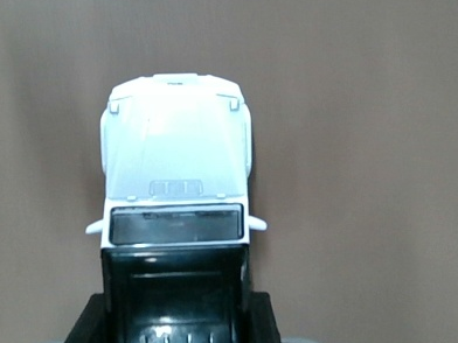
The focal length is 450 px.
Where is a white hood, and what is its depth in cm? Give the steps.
Pixel: (178, 147)
Opposite edges: (101, 138), (251, 138)
Size in pixels = 251 − 101 = 150 px
Actual size ≈ 5.2 cm
Depth = focal length × actual size ÷ size in pixels = 450 × 5.2 ÷ 150 = 15.6 cm
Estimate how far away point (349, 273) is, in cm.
18.6
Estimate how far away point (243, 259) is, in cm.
13.6
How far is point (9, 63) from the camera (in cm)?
17.1
